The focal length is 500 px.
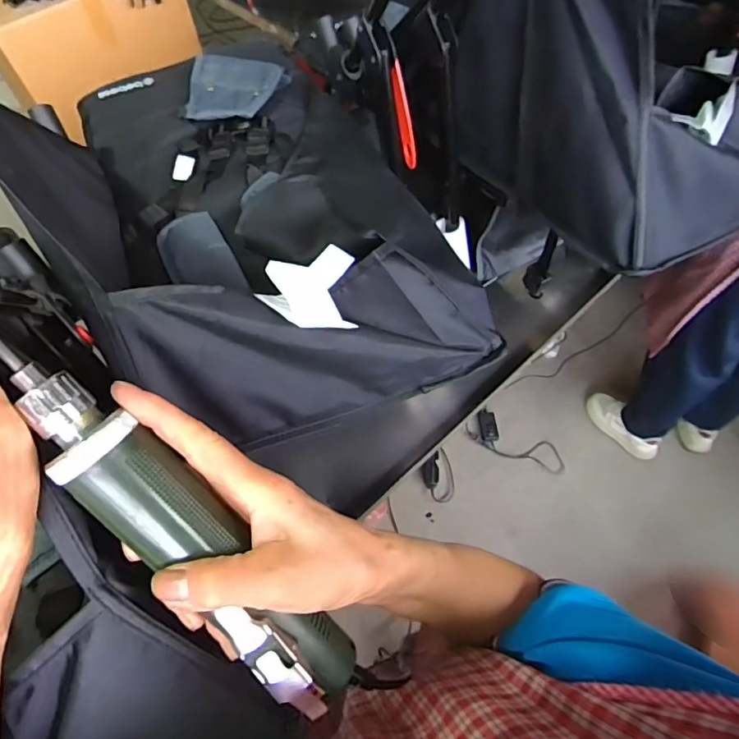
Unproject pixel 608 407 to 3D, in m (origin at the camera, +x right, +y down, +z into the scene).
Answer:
(0.813, 0.130, 1.699)

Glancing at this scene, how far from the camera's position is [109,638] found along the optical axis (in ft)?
0.87

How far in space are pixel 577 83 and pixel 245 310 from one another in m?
0.36

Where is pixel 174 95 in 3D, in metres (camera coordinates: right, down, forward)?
(-0.307, -0.431, 0.785)

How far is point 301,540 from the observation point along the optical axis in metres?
0.24

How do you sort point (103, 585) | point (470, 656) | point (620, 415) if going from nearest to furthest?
1. point (103, 585)
2. point (470, 656)
3. point (620, 415)

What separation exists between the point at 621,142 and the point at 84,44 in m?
1.94

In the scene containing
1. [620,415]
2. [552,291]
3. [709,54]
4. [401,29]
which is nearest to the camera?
[401,29]

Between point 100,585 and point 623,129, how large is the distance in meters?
0.52

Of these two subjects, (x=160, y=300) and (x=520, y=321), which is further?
(x=520, y=321)

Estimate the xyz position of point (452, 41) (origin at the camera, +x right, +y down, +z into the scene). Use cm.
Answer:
(9.1, -36.2, 55.0)

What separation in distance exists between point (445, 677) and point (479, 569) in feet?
0.23

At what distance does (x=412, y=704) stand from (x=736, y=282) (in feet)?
3.53

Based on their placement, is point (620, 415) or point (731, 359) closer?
point (731, 359)

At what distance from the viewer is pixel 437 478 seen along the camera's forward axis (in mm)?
1586

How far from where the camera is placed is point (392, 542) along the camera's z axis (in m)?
0.28

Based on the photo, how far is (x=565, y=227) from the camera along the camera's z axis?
543mm

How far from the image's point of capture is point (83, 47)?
1.69 metres

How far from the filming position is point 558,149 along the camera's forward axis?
0.50m

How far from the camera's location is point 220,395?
16.11 inches

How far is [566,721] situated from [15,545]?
276 millimetres

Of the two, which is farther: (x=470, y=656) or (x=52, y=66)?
(x=52, y=66)

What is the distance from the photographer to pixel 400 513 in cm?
154.0
